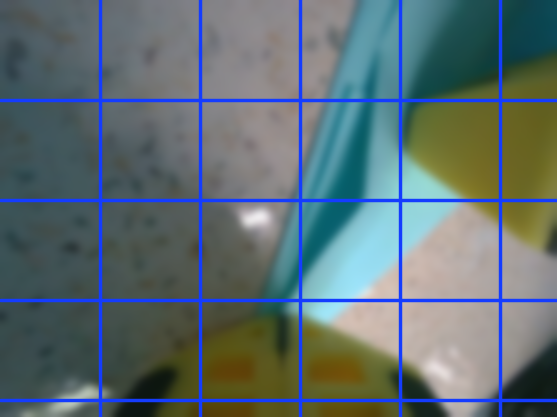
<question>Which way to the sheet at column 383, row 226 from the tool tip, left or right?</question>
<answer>My answer: right.</answer>
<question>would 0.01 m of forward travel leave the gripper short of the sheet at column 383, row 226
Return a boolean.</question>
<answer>true</answer>
